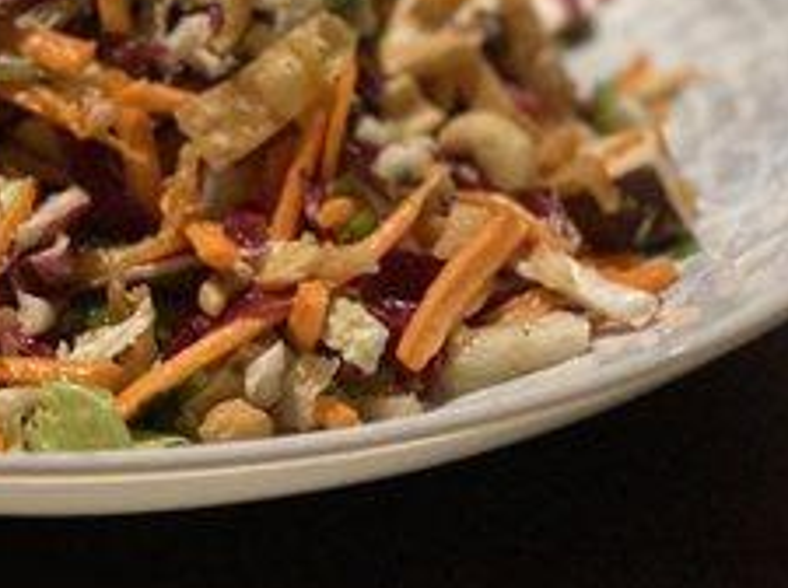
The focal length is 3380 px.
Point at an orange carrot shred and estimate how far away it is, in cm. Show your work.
Position in the image: (190, 362)
Opposite edges: (117, 407), (281, 313)
Span in the image = sqrt((281 - 117)**2 + (407 - 313)**2) = 189 px
Real span ~ 2.6 cm
Depth = focal length * real span / span in the image = 3380 * 2.6 / 189 = 46.5 cm
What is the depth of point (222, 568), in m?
0.450
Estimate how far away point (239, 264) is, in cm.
46.8
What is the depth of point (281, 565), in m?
0.450
